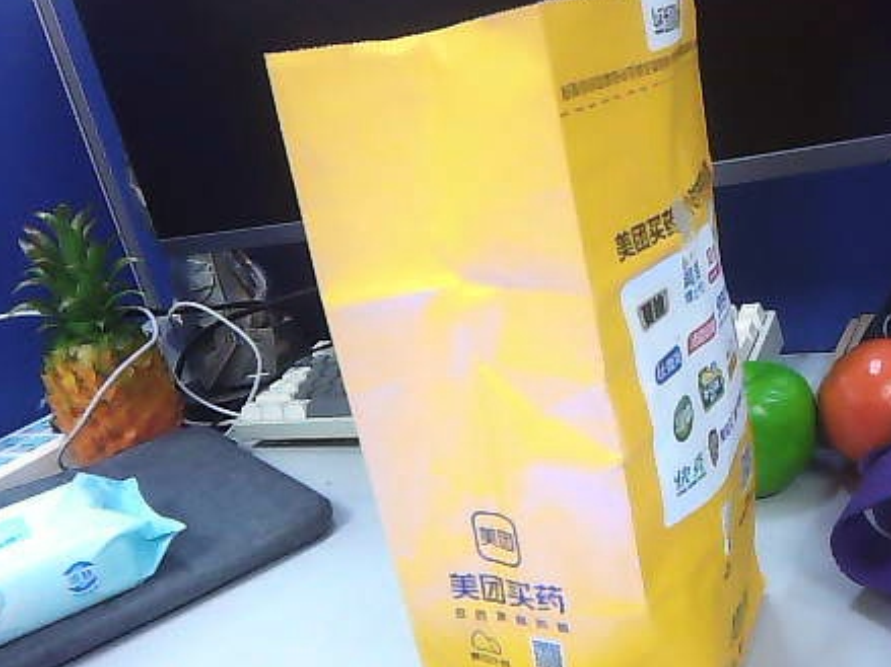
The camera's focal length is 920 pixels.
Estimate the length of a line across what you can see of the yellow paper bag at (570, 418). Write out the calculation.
Real size: about 13.6 cm
Edge pixels: (366, 459), (739, 386)
Size in the image = sqrt((739 - 366)^2 + (459 - 386)^2) = 380 px
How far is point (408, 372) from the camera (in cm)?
29.8
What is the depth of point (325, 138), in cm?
27.6
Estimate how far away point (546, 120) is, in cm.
24.5
